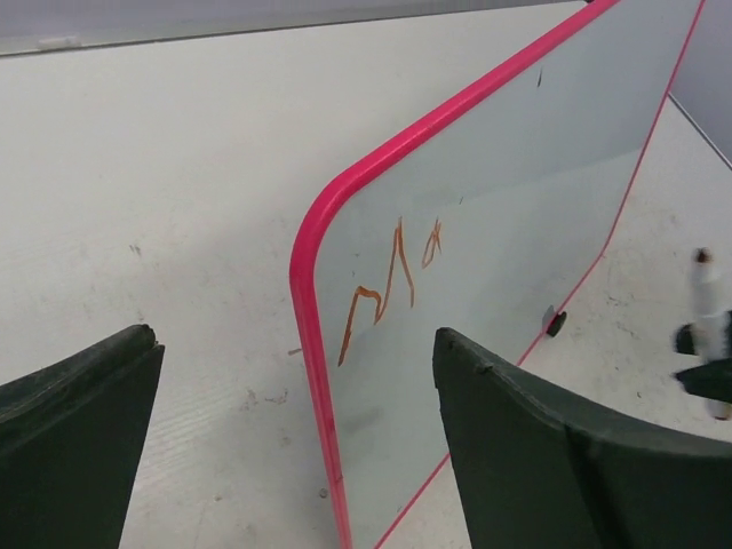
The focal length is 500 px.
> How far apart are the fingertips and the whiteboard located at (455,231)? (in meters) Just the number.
0.093
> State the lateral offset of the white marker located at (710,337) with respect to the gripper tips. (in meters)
right 0.156
